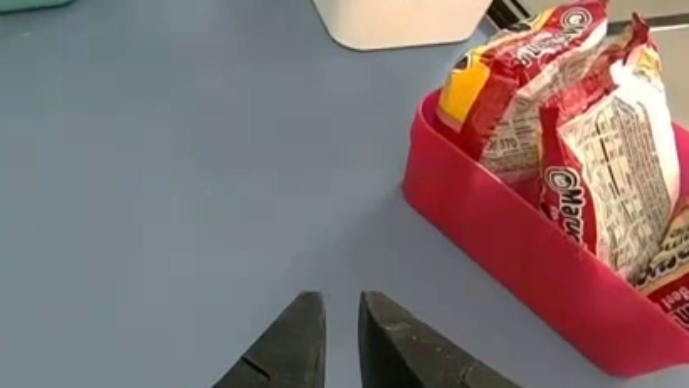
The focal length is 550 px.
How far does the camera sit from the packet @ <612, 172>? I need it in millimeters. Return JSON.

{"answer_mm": 258}

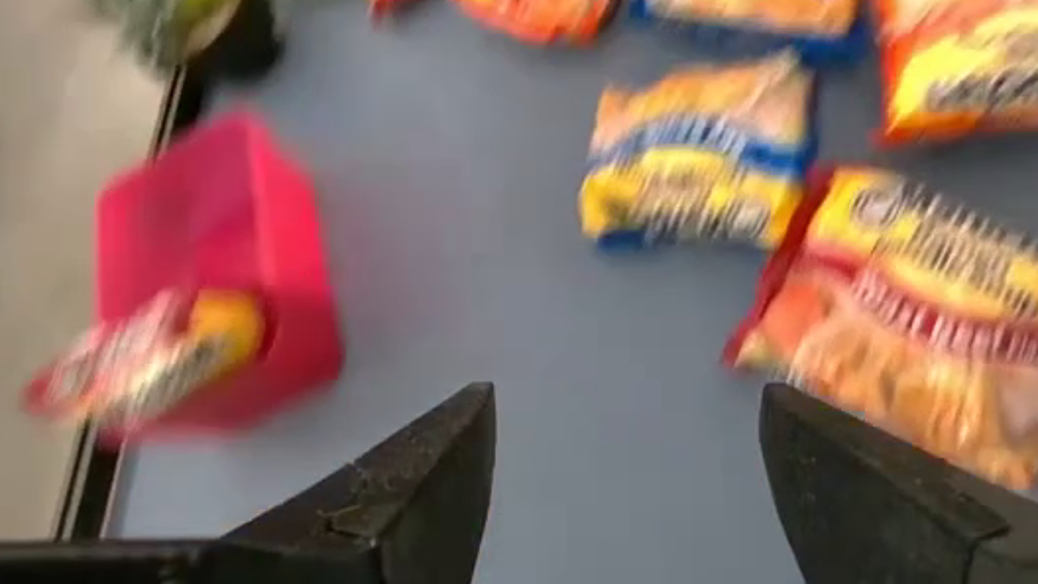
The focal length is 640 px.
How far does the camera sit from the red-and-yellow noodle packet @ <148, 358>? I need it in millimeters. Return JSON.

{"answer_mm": 313}

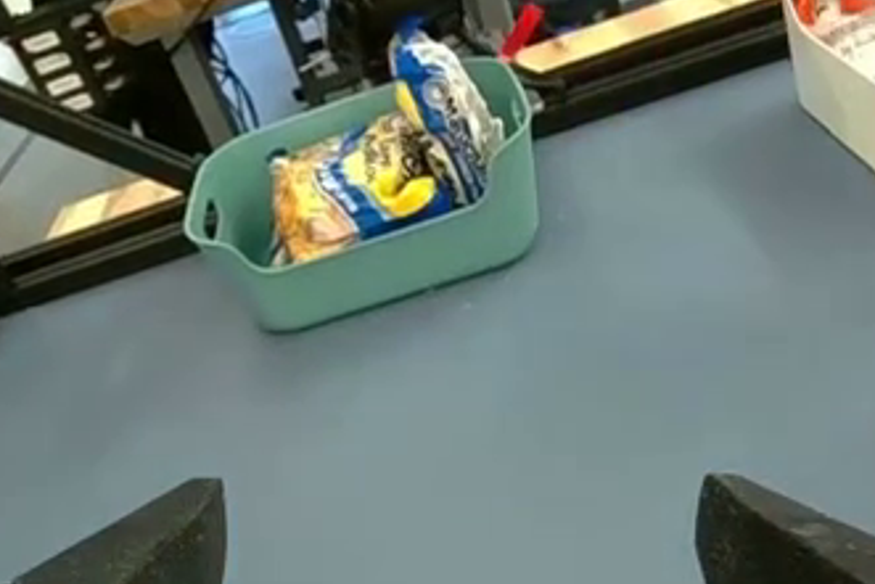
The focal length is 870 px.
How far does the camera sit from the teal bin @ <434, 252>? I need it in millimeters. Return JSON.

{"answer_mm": 484}

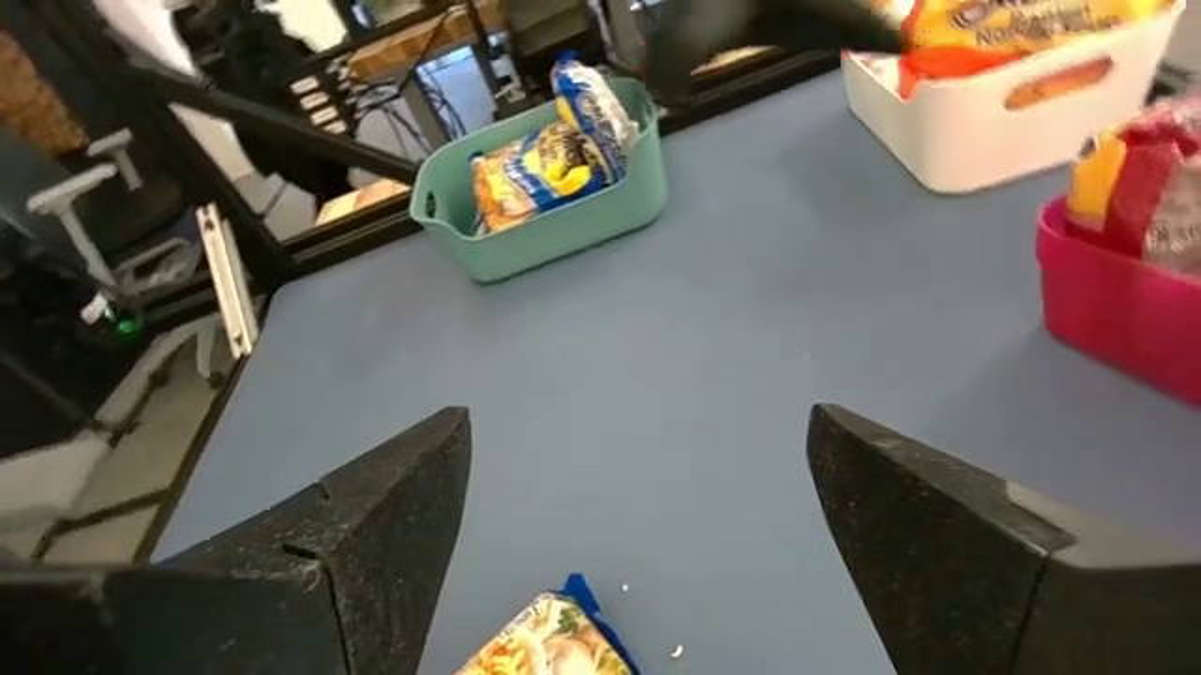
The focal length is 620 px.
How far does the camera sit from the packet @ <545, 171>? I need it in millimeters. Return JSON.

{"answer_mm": 473}

